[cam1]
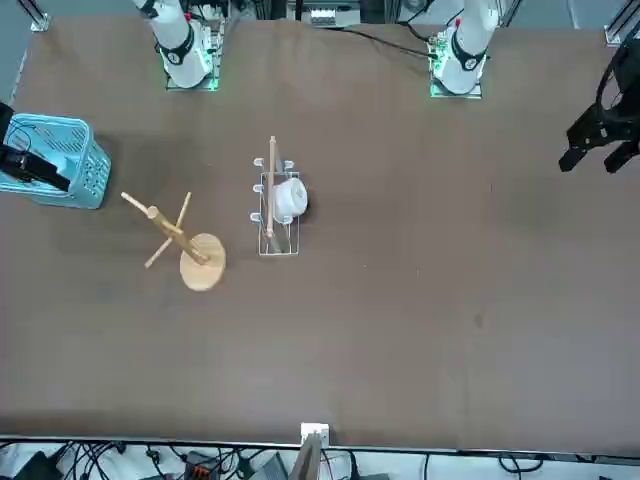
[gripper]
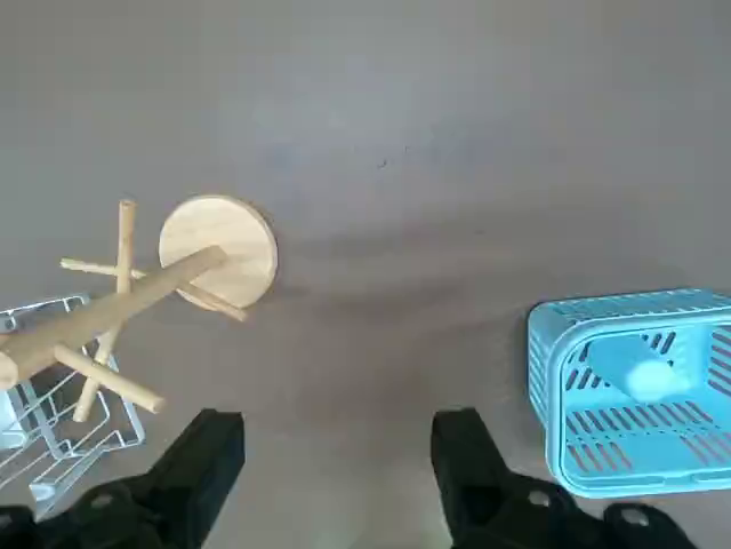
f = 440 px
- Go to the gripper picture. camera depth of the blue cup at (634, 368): 20 inches
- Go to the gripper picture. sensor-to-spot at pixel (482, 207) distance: 21 inches
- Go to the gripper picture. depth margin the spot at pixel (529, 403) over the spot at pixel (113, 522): 21 inches
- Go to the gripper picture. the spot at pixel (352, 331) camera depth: 23 inches
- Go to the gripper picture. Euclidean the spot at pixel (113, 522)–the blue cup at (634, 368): 22 inches
